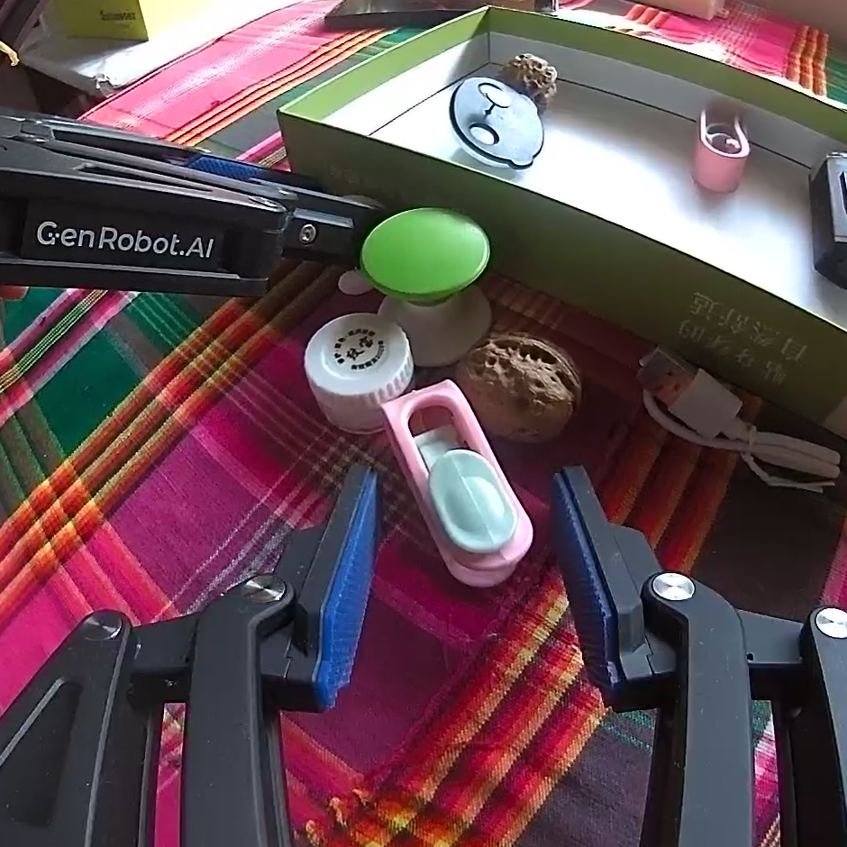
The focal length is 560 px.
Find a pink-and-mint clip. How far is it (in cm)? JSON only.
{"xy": [466, 496], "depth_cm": 10.7}
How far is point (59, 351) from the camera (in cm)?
16.4
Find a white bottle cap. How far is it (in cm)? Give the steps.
Location: (359, 361)
Endpoints: (314, 395), (409, 347)
Size in the image = sqrt((409 - 314)**2 + (395 - 347)**2) = 106 px
True size ~ 2.6 cm
Depth = focal length * true size / size in the image = 560 * 2.6 / 106 = 13.7 cm
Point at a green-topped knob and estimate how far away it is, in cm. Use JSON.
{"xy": [427, 253], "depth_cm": 13.9}
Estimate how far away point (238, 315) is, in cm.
17.0
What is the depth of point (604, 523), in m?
0.094
